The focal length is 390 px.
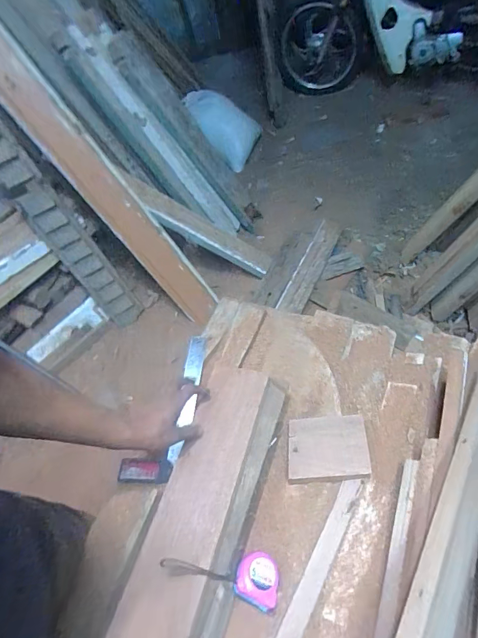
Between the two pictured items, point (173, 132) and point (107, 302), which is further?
point (107, 302)

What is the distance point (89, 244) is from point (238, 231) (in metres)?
0.65

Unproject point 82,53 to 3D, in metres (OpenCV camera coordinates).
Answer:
(-0.519, -0.909, 1.411)

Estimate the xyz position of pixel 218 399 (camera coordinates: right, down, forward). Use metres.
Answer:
(-0.031, 0.147, 0.725)

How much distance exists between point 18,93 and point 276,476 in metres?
1.38

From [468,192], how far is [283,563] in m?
1.30

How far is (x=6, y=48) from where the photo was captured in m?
1.28

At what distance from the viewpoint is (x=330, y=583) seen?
1.983 ft

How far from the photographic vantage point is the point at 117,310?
1.78m

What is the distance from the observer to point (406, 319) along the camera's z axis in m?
1.44

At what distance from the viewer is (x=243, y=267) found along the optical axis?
1.73 meters

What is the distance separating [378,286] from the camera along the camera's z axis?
5.182 feet

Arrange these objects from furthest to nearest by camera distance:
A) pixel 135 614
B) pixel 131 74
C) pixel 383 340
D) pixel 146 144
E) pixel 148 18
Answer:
pixel 148 18 → pixel 146 144 → pixel 131 74 → pixel 383 340 → pixel 135 614

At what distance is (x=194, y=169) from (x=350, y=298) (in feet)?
2.81

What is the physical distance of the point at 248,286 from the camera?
176.1 centimetres

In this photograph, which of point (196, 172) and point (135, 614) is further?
point (196, 172)

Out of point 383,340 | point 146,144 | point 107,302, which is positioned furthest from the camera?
point 107,302

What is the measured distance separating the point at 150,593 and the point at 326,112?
2.65 meters

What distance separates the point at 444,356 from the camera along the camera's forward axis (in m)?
0.81

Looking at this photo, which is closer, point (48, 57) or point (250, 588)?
point (250, 588)

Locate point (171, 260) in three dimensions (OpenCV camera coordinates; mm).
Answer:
(-262, -241, 1651)

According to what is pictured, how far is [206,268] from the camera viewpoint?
1.76 metres

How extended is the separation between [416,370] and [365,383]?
11.3 centimetres
